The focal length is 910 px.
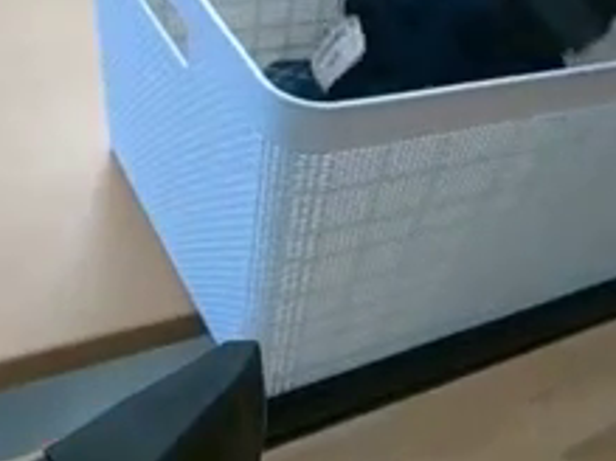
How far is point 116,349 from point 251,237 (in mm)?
166

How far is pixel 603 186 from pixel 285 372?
20.7cm

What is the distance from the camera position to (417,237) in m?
0.459

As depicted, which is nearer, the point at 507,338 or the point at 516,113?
the point at 516,113

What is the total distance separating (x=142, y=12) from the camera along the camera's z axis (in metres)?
0.488

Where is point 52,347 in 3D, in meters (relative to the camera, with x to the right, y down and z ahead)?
(-0.143, 0.066, 0.535)

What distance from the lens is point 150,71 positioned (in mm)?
511

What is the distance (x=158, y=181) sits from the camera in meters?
0.564

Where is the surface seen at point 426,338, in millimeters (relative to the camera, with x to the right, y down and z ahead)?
(73, 66, 550)

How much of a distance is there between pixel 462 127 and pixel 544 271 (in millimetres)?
184

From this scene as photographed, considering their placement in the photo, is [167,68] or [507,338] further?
[507,338]

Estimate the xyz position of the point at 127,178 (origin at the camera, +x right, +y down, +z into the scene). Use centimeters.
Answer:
(-12.2, -3.6, 64.6)

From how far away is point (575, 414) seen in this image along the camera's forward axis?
54.3 cm

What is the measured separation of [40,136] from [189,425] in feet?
2.021

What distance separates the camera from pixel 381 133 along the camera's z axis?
15.15 inches

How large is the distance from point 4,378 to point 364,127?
0.274 metres

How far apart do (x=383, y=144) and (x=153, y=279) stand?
9.37 inches

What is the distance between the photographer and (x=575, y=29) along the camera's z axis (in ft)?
1.545

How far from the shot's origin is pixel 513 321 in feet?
1.896

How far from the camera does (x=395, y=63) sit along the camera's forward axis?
0.573 meters
